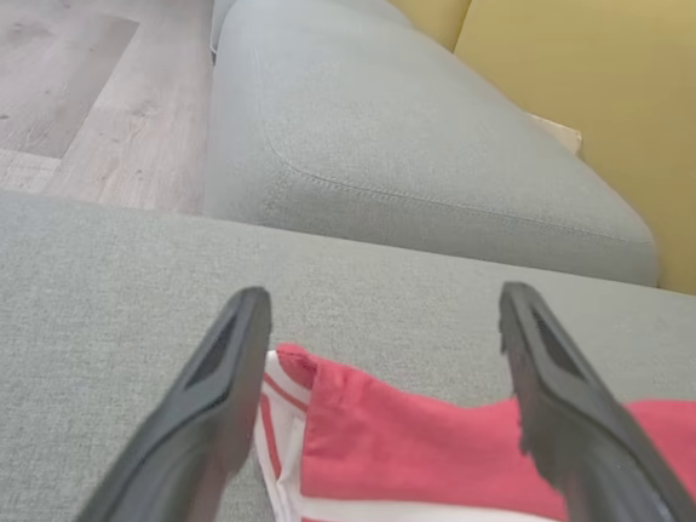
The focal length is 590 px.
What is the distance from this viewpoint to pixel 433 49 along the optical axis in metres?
1.367

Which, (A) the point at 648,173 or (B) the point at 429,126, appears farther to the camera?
(A) the point at 648,173

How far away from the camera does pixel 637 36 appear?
93.5 cm

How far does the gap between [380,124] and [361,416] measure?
0.560 meters

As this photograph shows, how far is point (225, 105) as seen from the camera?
905 mm

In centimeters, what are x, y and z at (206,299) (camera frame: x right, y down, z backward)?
(-7.4, 2.0, -31.3)

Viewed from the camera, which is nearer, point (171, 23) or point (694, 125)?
point (694, 125)

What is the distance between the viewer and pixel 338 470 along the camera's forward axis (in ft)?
0.673

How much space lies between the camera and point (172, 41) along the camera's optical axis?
2080 millimetres

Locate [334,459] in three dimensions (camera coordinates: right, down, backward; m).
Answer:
(-0.005, 0.069, -0.207)

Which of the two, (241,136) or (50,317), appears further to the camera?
(241,136)

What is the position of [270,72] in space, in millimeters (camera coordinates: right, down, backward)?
(-111, -271, -850)

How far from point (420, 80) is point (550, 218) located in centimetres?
38.3

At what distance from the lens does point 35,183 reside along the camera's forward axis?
1.063m

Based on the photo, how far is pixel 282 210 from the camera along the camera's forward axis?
24.19 inches

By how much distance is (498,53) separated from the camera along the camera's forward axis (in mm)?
1375

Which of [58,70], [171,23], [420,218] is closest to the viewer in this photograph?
[420,218]

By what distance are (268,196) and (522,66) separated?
0.873 meters

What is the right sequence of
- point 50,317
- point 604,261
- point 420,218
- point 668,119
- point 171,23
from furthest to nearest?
point 171,23 → point 668,119 → point 604,261 → point 420,218 → point 50,317

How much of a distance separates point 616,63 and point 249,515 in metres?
1.001

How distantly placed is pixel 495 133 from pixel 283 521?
72.0 centimetres

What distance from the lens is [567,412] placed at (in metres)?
0.076

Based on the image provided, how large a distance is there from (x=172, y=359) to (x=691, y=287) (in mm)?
736
